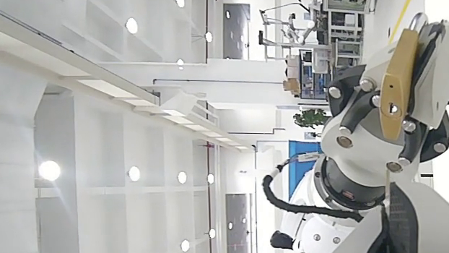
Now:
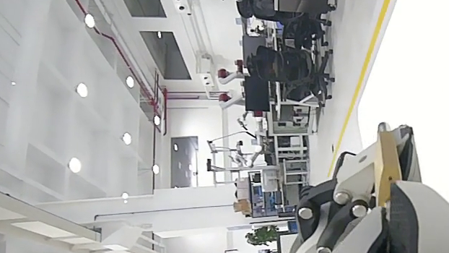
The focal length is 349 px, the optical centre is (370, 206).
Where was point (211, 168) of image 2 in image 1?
[262, 41]
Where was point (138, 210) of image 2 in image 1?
[193, 78]
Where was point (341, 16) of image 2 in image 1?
out of view
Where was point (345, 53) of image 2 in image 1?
out of view
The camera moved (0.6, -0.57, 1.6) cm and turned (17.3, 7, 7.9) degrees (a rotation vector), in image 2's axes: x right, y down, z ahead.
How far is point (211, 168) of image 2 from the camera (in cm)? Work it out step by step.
In image 1: (262, 41)
Lens distortion: small
Without the rotation = (262, 41) rotated by (-17.3, -7, -7.9) degrees = (210, 170)
Shift in y = 170 - 168 = 2 px, too small to triangulate
Depth by eye ≈ 575.9 cm
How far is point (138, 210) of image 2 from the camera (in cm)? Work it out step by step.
In image 1: (193, 78)
Lens distortion: too large to triangulate
Depth by eye ≈ 444.6 cm
